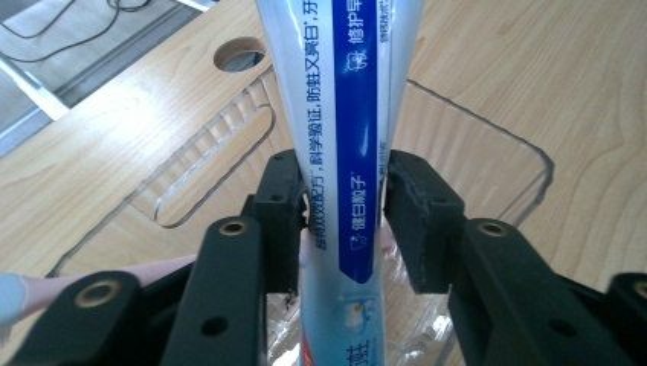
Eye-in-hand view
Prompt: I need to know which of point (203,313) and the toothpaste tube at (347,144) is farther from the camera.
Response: the toothpaste tube at (347,144)

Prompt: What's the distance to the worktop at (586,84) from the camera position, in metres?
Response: roughly 0.240 metres

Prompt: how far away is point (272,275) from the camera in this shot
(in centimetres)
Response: roughly 8.0 centimetres

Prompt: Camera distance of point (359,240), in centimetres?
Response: roughly 9.0 centimetres

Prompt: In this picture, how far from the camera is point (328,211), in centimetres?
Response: roughly 8.8 centimetres

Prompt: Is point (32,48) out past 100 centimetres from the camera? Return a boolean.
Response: true

